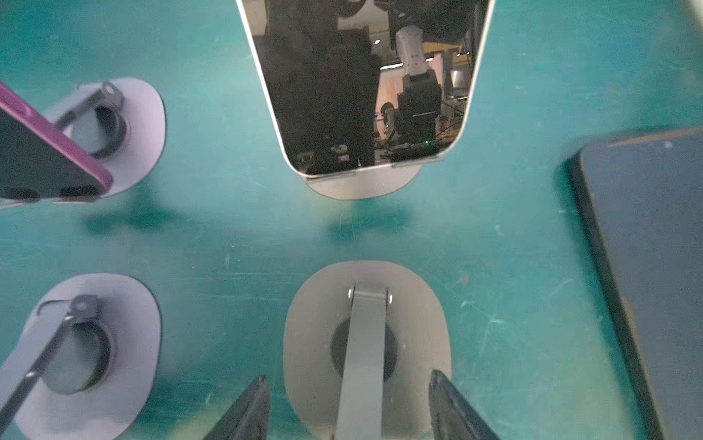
For the spot at pixel column 377, row 365 versus the spot at pixel column 179, row 239, the deeper object is the spot at pixel column 179, row 239.
Measured from the camera, the closer of the spot at pixel column 77, row 222 and the spot at pixel column 479, row 379 is the spot at pixel column 479, row 379.
The range from the camera to the spot at pixel column 93, row 22 is 189 mm.
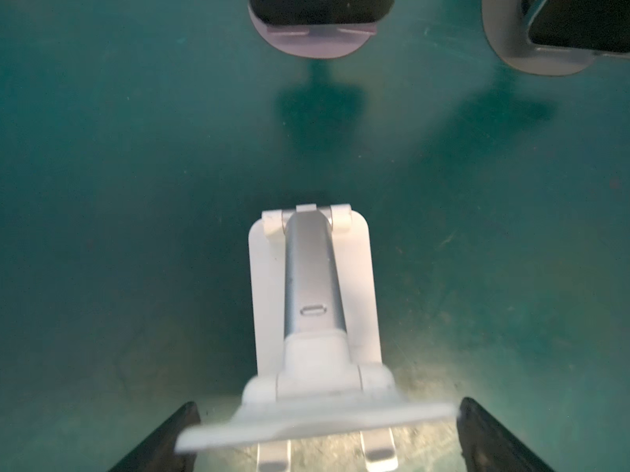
Measured from the camera, the closer of the spot at pixel column 52, row 145 and the spot at pixel column 531, row 408 is the spot at pixel column 531, row 408.
The range from the camera to the spot at pixel column 103, row 230 is 157 mm.
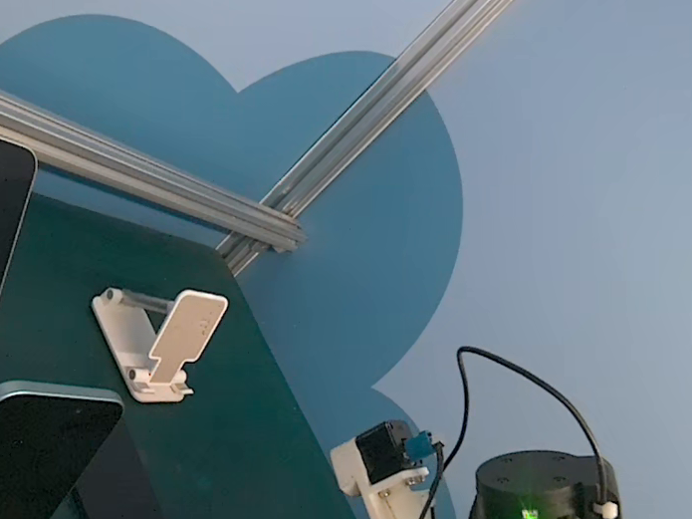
Measured from the camera, the closer of the spot at pixel column 57, row 97 and the spot at pixel column 280, row 179 is the spot at pixel column 57, row 97.
The range from the camera to the spot at pixel column 385, row 427 is 379 mm.
